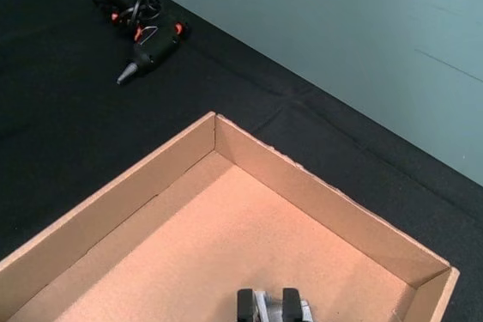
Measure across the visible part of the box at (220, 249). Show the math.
Physical span ≈ 24.3 cm
Opposite edges: (16, 249), (429, 249)
Apparent span = 429 - 16 = 413 px
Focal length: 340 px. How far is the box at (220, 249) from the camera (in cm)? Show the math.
Depth = focal length × physical span / apparent span = 340 × 24.3 / 413 = 20.0 cm
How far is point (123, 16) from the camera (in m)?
0.352
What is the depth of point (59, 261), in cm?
20.8
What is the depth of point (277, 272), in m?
0.231
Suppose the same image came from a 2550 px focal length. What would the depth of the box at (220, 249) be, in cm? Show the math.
Depth = focal length × physical span / apparent span = 2550 × 24.3 / 413 = 150.0 cm
